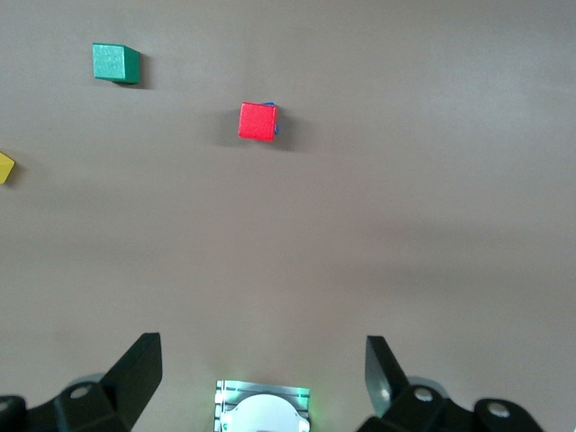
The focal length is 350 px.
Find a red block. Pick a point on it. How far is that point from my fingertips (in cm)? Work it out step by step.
Where the fingertips would meet: pixel (267, 344), depth ≈ 16.4 cm
Red block: pixel (257, 121), depth ≈ 49.4 cm
Ahead = object depth - fingertip depth = 49.4 - 16.4 = 33.0 cm
Right of the fingertips ≈ -3.5 cm
Down from the fingertips ≈ -19.6 cm
Distance = √(ahead² + right² + down²) = √(33.0² + (-3.5)² + (-19.6)²) = 38.5 cm
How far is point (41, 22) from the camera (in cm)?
55.1
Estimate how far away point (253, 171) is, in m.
0.61
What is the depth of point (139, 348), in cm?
13.3
